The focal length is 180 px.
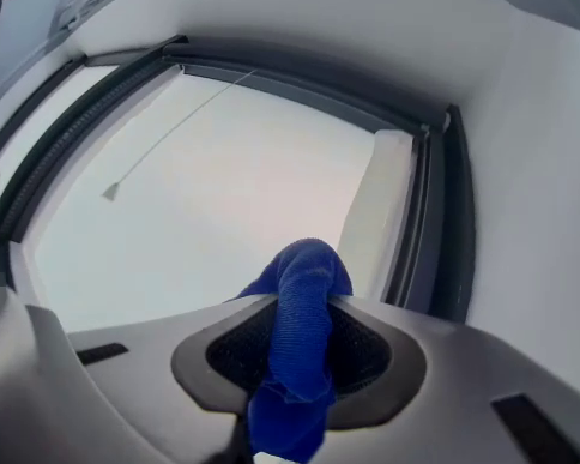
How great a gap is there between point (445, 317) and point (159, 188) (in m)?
0.454

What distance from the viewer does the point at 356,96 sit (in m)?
0.273

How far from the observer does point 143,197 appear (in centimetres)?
28.2

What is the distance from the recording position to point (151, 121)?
353mm

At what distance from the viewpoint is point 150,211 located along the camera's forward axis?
0.273 metres

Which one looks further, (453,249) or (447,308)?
(453,249)

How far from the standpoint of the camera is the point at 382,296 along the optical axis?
210mm

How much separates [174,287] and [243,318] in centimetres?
22.1

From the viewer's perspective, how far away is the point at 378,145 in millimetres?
325

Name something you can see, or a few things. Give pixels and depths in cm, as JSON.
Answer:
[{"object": "cloth", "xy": [306, 266], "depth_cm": 10.1}]

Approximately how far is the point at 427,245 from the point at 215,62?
1.886 feet

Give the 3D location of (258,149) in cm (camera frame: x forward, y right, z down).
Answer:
(32.1, -6.2, -15.7)

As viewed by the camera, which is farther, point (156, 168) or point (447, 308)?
point (156, 168)

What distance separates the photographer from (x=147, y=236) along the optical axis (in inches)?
10.20

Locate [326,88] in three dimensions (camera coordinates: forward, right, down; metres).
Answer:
(0.282, 0.069, -0.278)

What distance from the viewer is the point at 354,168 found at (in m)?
0.312

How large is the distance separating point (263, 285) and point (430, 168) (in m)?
0.304

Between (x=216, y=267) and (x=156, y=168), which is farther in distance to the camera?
(x=156, y=168)
